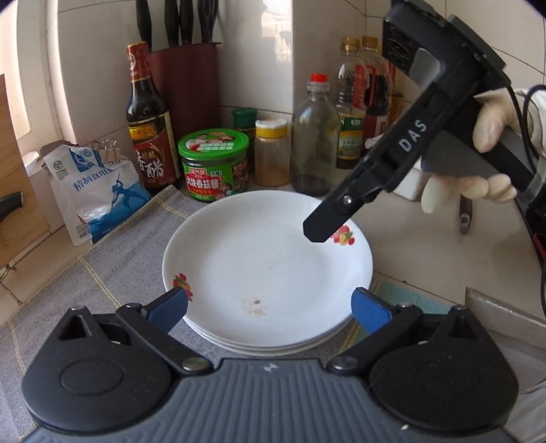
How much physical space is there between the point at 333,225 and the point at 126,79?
1.385 ft

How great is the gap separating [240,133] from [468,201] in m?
0.38

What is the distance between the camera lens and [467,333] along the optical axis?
0.219 ft

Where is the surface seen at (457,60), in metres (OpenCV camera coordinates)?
(0.109, -0.098, 0.094)

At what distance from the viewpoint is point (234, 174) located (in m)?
0.34

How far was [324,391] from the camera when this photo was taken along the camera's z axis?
0.05 meters

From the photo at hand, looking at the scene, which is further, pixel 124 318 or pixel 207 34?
pixel 207 34

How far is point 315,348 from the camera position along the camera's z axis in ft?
0.62

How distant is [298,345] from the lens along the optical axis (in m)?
0.16

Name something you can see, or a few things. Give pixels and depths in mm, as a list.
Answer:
- stacked plates (269, 269): 245 mm
- grey cloth (113, 272): 251 mm

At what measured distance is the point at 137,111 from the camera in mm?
296

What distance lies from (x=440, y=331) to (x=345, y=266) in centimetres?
16.3

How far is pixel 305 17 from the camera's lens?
11.24 inches

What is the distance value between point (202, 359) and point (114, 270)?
253 millimetres

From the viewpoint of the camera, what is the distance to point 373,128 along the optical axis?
1.438 feet

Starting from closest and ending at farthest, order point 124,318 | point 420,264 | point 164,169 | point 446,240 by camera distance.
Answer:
point 124,318 → point 420,264 → point 446,240 → point 164,169

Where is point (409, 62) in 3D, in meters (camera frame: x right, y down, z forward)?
(0.109, -0.130, 0.148)

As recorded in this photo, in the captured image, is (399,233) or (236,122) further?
(236,122)
